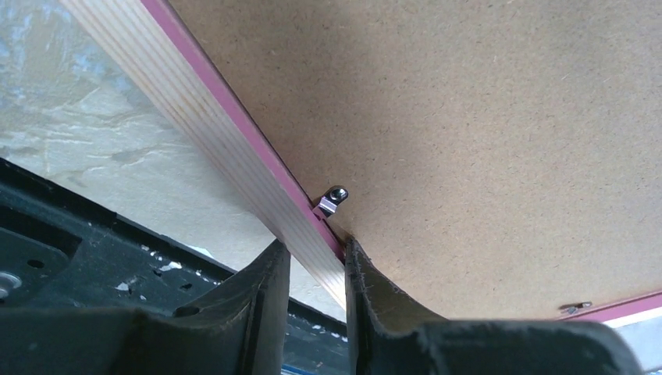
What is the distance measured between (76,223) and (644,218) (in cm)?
26.8

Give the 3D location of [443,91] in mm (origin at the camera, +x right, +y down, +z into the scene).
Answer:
(36, -33, 111)

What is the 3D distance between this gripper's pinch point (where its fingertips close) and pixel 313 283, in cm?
4.8

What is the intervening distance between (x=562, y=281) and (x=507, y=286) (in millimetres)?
36

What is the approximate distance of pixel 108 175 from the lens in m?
0.124

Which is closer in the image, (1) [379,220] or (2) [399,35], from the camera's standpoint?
(2) [399,35]

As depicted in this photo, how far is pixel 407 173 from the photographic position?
0.133m

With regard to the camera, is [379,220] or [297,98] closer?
[297,98]

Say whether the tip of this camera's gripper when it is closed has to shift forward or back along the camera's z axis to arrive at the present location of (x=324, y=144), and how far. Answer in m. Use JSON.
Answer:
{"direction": "back", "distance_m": 0.027}

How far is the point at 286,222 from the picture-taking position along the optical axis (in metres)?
0.136

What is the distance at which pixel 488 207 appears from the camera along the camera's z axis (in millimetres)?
151

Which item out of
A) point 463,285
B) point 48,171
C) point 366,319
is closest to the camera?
point 366,319

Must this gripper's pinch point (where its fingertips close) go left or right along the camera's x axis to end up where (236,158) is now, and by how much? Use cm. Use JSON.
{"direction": "left", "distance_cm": 2.6}

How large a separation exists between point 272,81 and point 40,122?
0.076 metres

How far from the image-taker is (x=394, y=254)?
6.57 inches

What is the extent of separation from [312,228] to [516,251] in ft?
0.367

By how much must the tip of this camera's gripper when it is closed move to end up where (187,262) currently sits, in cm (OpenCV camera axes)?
(-6.8, 1.3, 2.2)

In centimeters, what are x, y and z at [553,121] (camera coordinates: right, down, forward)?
(8.1, -2.6, 12.3)

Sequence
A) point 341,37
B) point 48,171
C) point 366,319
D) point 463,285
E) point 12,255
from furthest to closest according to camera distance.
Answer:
point 463,285
point 12,255
point 48,171
point 341,37
point 366,319

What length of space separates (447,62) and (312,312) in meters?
0.172

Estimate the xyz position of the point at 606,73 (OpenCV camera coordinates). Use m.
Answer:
(0.092, -0.040, 0.113)

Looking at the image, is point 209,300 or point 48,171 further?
point 48,171

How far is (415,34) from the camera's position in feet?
0.324

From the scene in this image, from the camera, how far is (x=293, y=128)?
0.381ft

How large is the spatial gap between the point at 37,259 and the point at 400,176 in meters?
0.164

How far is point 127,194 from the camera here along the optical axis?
130 millimetres

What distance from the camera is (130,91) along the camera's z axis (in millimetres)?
103
